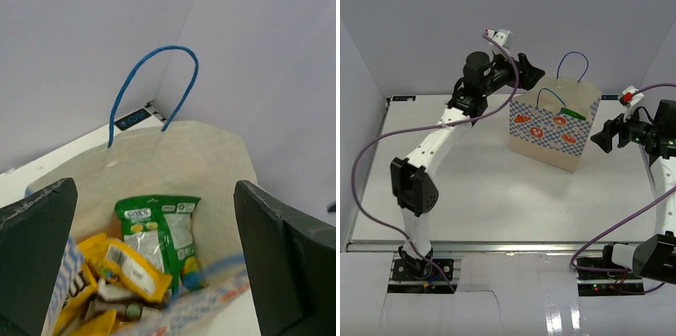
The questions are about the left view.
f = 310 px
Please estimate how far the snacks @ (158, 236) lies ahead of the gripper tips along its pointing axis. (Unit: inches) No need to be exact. 4 inches
